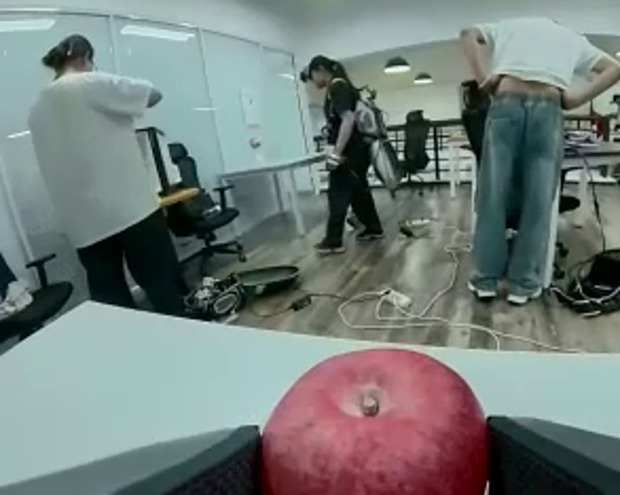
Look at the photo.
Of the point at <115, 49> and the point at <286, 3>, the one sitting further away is the point at <286, 3>.
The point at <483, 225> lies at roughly one hundred forty-one centimetres from the camera.
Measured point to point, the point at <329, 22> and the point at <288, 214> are two hundred eighty-eight centimetres apart.
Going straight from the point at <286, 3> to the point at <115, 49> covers three hundred three centimetres.
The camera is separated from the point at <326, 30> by four hundred twenty-three centimetres.
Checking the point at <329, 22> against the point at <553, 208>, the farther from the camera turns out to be the point at <329, 22>.
